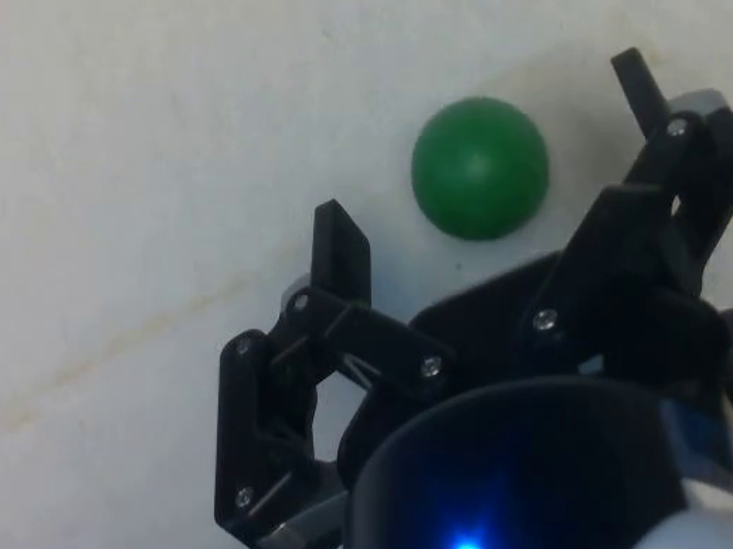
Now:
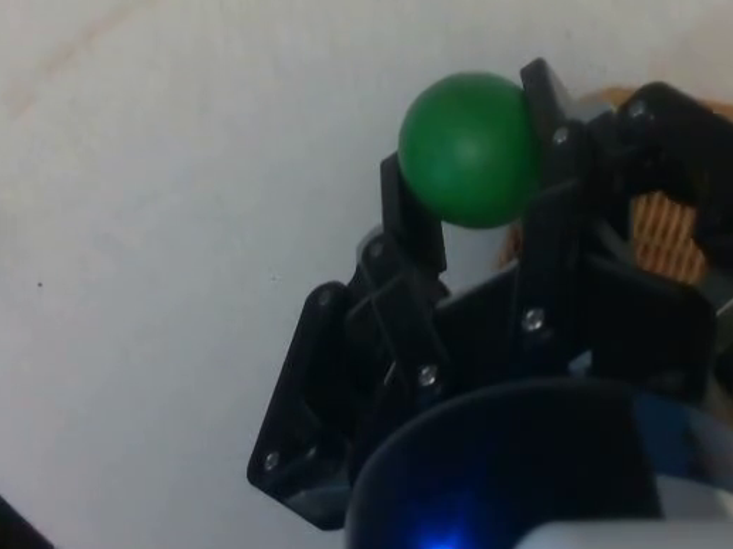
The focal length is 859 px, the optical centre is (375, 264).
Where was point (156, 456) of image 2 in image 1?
out of view
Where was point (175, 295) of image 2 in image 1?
out of view
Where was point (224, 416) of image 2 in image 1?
out of view
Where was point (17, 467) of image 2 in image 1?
out of view
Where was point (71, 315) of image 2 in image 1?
out of view
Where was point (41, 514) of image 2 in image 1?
out of view
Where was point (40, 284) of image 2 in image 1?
out of view
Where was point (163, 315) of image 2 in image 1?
out of view
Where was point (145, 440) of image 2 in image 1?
out of view
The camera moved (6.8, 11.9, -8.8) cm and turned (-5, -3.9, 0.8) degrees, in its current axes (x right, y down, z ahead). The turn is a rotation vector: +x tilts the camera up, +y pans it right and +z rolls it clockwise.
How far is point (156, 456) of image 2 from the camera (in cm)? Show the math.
Same point in image 1: out of view, so can't triangulate
Depth ≈ 56.9 cm
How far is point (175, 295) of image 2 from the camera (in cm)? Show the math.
Same point in image 1: out of view, so can't triangulate
Depth ≈ 50.2 cm
